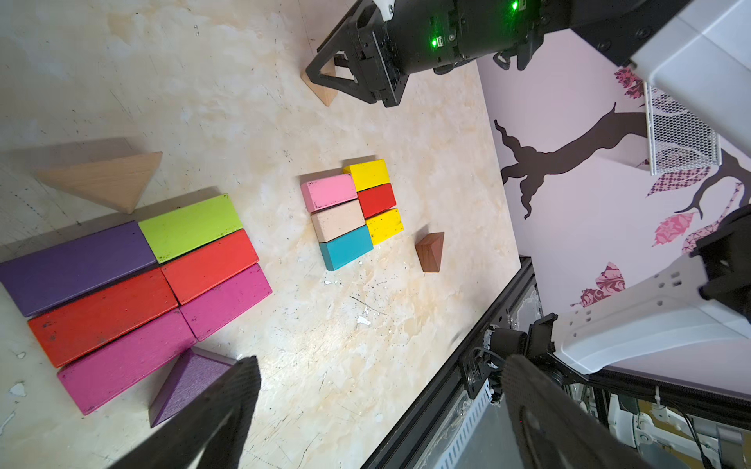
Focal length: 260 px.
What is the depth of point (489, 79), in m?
0.684
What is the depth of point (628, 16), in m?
0.156
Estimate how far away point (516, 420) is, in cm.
8.8
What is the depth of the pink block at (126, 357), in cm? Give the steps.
Actual size ~ 2.8 cm
Edge pixels: (116, 340), (140, 380)
Apparent size = sqrt((140 - 116)**2 + (380 - 340)**2) = 47 px
Distance from the camera = focal length * actual size / apparent size = 260 * 2.8 / 47 = 15.5 cm
